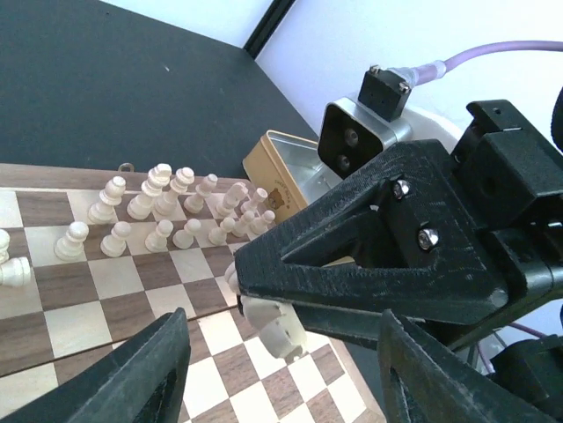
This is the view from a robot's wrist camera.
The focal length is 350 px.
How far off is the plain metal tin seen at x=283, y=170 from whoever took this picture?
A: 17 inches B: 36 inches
A
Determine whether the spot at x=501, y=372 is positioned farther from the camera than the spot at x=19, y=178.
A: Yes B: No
A
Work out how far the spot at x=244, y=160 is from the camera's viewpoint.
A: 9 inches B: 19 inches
B
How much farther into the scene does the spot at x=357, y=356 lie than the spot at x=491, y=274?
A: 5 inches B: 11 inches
B
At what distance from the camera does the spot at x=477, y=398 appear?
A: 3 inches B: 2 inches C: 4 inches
B
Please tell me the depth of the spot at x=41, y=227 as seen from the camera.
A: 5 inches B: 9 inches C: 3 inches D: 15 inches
B
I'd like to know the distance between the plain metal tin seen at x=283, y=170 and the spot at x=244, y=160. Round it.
3 inches
